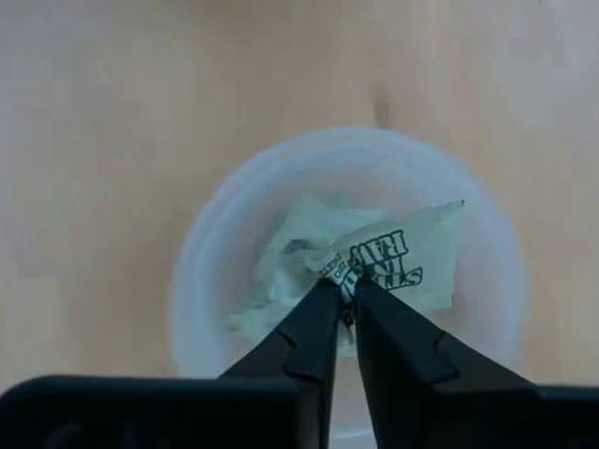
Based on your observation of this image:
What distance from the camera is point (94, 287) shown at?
156 mm

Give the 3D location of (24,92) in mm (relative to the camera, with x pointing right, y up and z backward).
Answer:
(-105, 50, -152)

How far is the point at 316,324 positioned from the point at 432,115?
13.4 centimetres

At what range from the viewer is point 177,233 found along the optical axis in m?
0.162

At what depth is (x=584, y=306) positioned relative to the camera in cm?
19.2

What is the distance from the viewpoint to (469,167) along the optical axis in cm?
18.2

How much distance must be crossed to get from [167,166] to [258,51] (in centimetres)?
6.0

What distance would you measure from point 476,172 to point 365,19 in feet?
0.273

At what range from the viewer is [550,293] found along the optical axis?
189 mm

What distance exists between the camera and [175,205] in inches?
6.36

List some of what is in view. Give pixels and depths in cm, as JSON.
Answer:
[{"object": "pale green Stevia packet", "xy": [399, 255], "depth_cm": 10.9}]

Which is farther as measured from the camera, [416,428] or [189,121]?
[189,121]

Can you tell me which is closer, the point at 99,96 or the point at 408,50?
the point at 99,96

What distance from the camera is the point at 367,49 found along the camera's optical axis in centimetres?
17.4

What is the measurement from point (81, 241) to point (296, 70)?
4.34 inches

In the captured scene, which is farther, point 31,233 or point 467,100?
point 467,100

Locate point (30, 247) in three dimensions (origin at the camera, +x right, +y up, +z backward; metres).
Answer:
(-0.103, -0.009, -0.153)

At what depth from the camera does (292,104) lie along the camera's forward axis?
16.9cm
